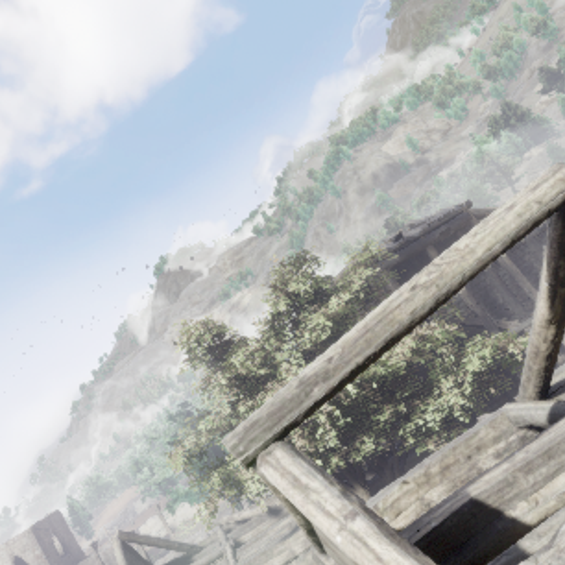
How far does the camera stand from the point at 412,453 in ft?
88.8

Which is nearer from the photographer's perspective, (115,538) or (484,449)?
(484,449)

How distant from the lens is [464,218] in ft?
90.4

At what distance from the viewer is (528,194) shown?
296 inches

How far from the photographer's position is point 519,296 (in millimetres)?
29483

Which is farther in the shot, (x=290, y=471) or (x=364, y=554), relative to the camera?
(x=290, y=471)

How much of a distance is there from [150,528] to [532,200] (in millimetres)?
76177

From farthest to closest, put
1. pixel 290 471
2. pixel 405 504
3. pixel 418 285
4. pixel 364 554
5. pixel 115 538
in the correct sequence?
pixel 115 538, pixel 405 504, pixel 418 285, pixel 290 471, pixel 364 554

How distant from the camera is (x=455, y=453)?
37.8ft

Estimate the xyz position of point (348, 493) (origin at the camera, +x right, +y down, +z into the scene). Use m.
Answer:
(0.57, 2.03, 5.75)

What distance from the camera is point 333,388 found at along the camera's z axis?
6872mm

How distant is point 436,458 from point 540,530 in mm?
4287

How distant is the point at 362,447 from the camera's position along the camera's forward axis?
1824 centimetres

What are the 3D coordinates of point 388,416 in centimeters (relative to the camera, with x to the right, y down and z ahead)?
(281, 386, 1748)

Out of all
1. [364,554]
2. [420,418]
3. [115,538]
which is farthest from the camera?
[115,538]

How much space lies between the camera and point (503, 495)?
8972mm

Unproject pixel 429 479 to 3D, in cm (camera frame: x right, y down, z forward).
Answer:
(253, 362, 1133)

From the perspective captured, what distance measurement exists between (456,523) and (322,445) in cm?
917

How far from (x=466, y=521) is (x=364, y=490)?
1258 centimetres

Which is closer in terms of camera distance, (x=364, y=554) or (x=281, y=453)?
(x=364, y=554)

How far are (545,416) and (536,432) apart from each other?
3.97 ft

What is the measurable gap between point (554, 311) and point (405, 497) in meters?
4.26

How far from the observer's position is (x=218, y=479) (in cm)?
1984
